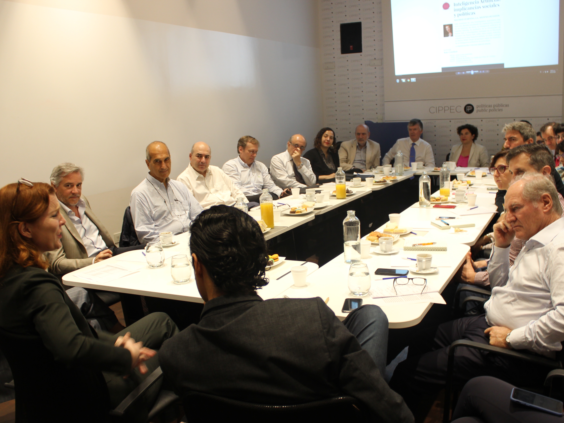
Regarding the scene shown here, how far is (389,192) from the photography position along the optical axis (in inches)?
237

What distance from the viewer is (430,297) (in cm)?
193

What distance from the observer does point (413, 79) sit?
25.9ft

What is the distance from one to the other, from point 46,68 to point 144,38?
128 cm

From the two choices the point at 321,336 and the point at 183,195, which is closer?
the point at 321,336

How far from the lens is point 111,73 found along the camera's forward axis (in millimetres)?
4640

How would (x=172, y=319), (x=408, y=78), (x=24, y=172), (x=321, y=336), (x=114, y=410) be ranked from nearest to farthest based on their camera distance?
(x=321, y=336)
(x=114, y=410)
(x=172, y=319)
(x=24, y=172)
(x=408, y=78)

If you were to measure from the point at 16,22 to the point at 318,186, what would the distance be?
138 inches

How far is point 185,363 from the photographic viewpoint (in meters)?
1.16

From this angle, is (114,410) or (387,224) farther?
(387,224)

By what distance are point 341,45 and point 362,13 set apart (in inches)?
25.7

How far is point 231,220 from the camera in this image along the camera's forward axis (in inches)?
52.6

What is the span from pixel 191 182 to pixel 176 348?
3699 mm

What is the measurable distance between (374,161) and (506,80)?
2380 mm

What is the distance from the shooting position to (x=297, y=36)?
787 cm

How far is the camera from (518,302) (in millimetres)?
1871

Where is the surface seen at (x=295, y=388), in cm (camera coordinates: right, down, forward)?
(3, 44, 112)

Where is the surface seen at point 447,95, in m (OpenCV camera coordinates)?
(2.81, -1.97, 7.72)

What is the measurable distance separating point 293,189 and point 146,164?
1.50m

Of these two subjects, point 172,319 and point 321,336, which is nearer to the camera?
point 321,336

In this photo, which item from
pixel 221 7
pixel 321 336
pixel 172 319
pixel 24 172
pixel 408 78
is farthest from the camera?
pixel 408 78

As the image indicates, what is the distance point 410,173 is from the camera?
615 cm

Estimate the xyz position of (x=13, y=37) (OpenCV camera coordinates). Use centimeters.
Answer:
(-229, -149, 380)
